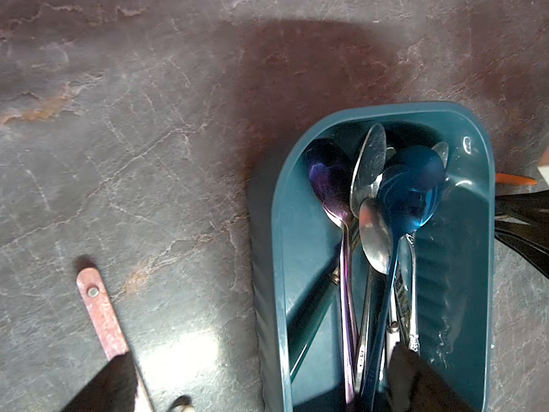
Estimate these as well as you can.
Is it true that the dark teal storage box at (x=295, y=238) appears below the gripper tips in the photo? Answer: No.
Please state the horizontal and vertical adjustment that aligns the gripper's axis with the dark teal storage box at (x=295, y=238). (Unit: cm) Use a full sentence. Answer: The in-plane displacement from the gripper axis to the dark teal storage box at (x=295, y=238) amounts to 2 centimeters to the right and 5 centimeters down.
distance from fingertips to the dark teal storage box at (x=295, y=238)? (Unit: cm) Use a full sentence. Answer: The gap from the gripper tips to the dark teal storage box at (x=295, y=238) is around 14 centimeters.
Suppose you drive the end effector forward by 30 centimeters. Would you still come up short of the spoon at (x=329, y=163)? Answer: No.
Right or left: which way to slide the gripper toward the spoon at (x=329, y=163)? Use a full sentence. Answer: Compared with the jaws, the spoon at (x=329, y=163) is off to the right.
